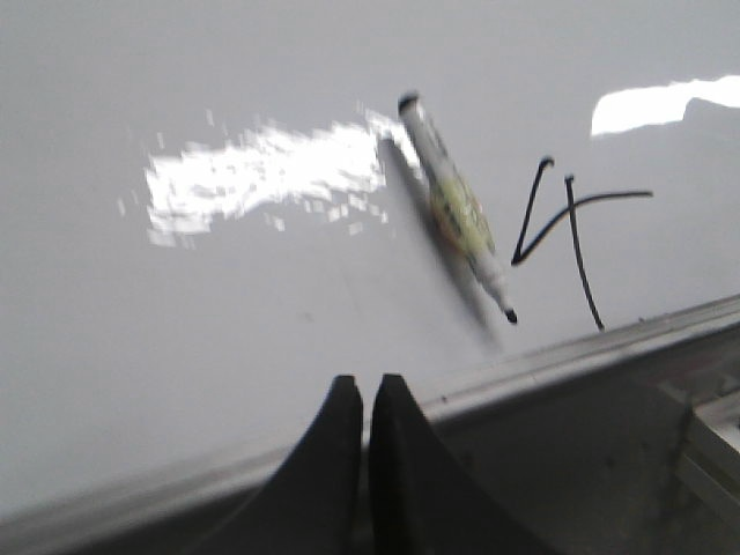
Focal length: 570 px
How far back from the lens is pixel [563, 371]? Tell me briefly.
Looking through the camera, pixel [563, 371] is about 0.307 m away.
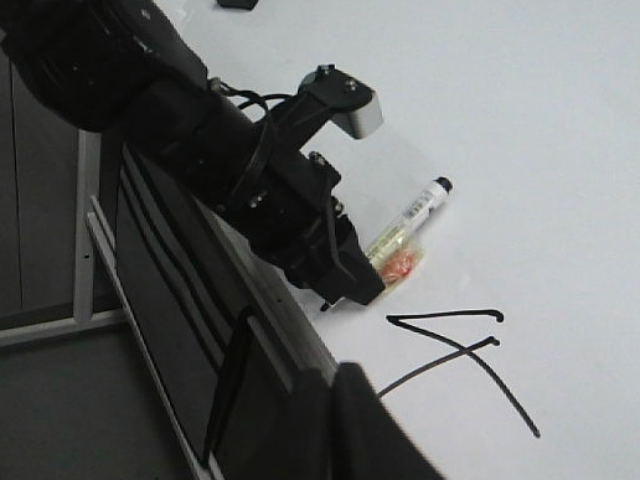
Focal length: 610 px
How far back from the lens is pixel [81, 320]? Tell me briefly.
Looking through the camera, pixel [81, 320] is about 1.350 m away.
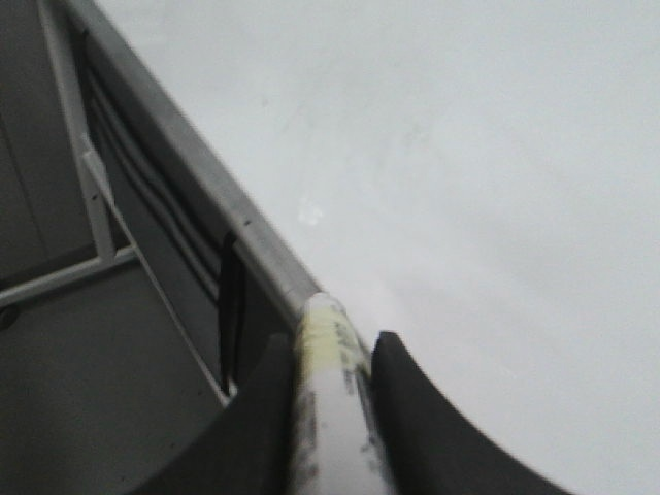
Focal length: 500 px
How far back from the lens is pixel [250, 392]? Tell me briefly.
Looking through the camera, pixel [250, 392] is about 0.088 m away.
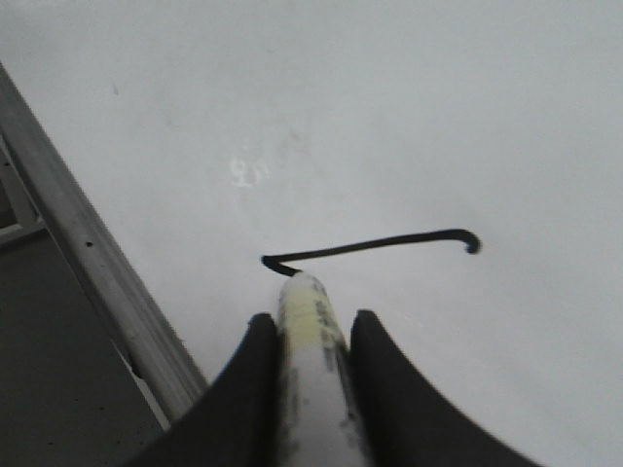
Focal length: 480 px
How far back from the lens is pixel [423, 39]? Tell me briefly.
Looking through the camera, pixel [423, 39] is about 0.170 m away.
